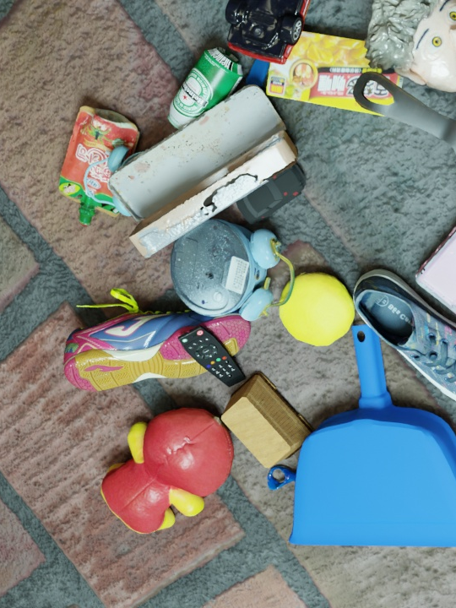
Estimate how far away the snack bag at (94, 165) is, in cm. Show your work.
Edges: (113, 110), (82, 224)
Physical size parallel to the image plane ≈ 15.1 cm
Size in the image = sqrt((113 - 82)^2 + (224 - 110)^2) = 118 px
Focal length ≈ 770 px
Distance from the camera = focal length * physical size / size in the image = 770 * 15.1 / 118 = 98.5 cm
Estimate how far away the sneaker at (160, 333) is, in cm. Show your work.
Edges: (64, 352), (250, 324)
Physical size parallel to the image plane ≈ 24.2 cm
Size in the image = sqrt((250 - 64)^2 + (352 - 324)^2) = 188 px
Distance from the camera = focal length * physical size / size in the image = 770 * 24.2 / 188 = 99.1 cm
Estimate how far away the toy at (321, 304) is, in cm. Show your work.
Edges: (278, 309), (355, 309)
Physical size parallel to the image plane ≈ 9.3 cm
Size in the image = 355 - 278 = 77 px
Distance from the camera = focal length * physical size / size in the image = 770 * 9.3 / 77 = 93.0 cm
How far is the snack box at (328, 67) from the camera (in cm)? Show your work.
Edges: (266, 75), (392, 97)
Physical size parallel to the image plane ≈ 14.3 cm
Size in the image = sqrt((392 - 266)^2 + (97 - 75)^2) = 128 px
Distance from the camera = focal length * physical size / size in the image = 770 * 14.3 / 128 = 86.0 cm
